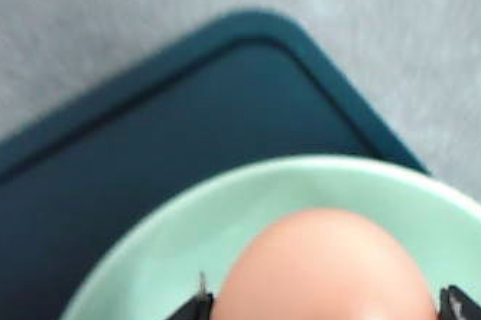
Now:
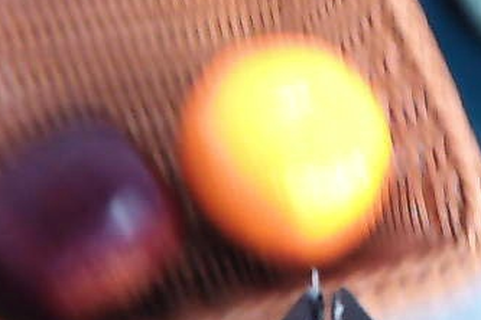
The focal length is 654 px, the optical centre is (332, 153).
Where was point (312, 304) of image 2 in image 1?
on the gripper
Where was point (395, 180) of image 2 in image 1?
out of view
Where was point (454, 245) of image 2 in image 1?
out of view
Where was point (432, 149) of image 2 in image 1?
out of view
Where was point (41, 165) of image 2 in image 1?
out of view
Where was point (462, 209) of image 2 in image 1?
out of view
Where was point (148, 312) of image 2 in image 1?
out of view
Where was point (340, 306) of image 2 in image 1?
on the gripper
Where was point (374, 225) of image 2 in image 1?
out of view
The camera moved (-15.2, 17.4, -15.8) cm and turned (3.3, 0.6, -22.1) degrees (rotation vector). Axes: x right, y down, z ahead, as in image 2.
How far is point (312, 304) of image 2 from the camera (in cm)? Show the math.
Match in image 1: it moves with the camera, so can't triangulate
Estimated depth ≈ 11.8 cm
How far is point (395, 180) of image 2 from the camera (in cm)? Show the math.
Match in image 1: out of view, so can't triangulate
Estimated depth ≈ 25.9 cm
